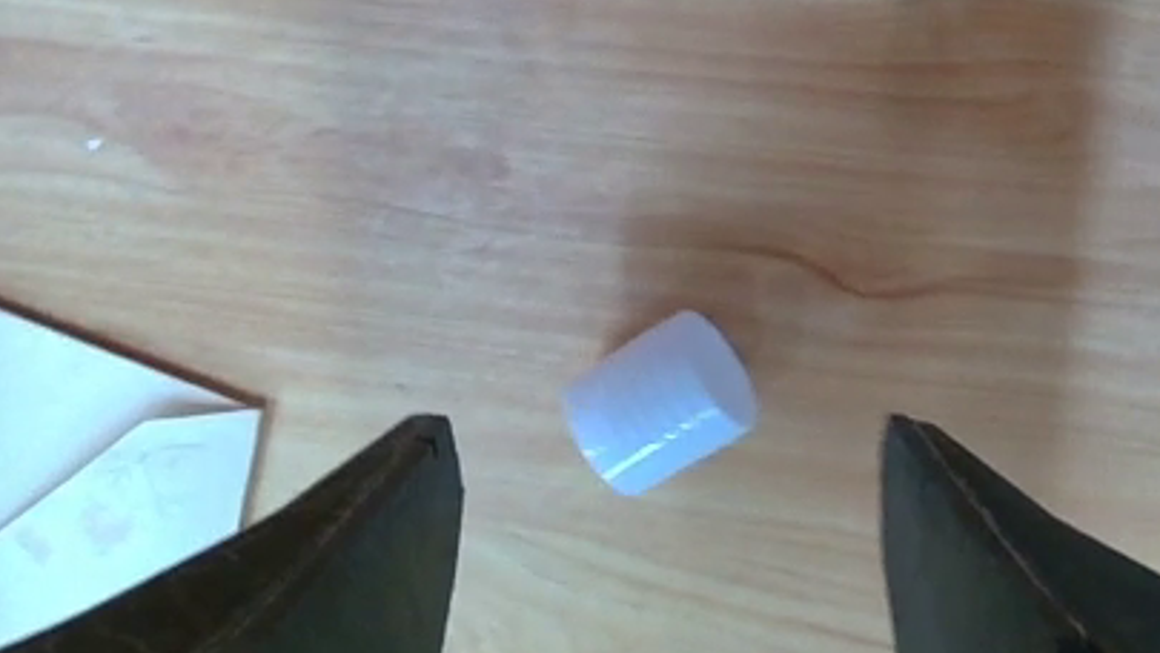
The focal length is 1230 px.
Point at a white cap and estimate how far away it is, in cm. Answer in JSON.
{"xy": [660, 405], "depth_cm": 17.4}
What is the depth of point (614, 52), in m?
0.173
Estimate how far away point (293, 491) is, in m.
0.207
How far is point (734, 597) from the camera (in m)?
0.198
